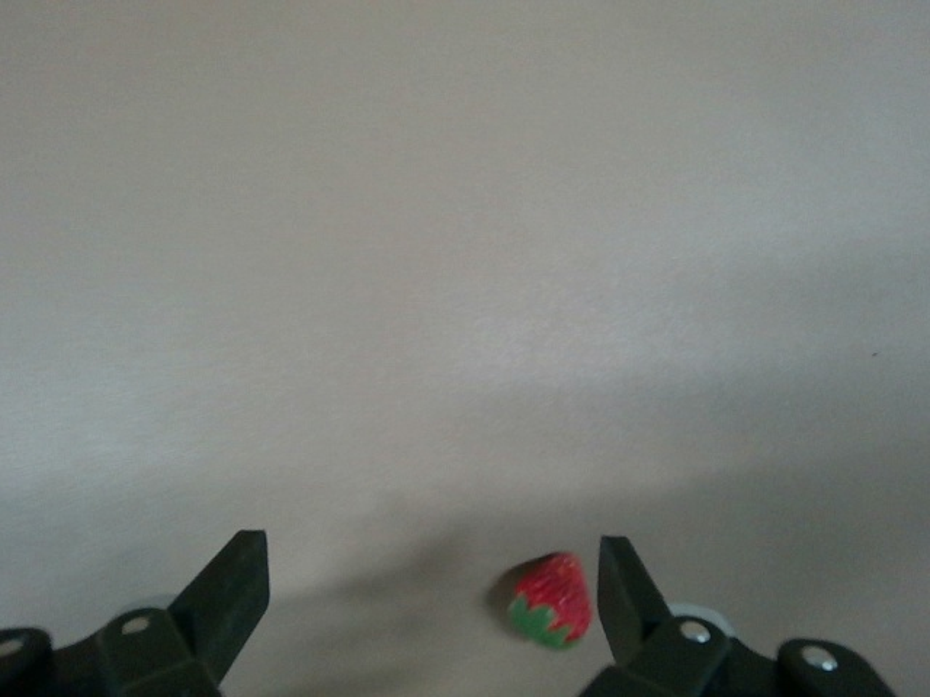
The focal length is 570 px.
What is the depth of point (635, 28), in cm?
27.1
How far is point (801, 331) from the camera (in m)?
0.265
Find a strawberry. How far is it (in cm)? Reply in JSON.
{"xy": [550, 609], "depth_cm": 21.7}
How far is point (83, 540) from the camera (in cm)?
21.2
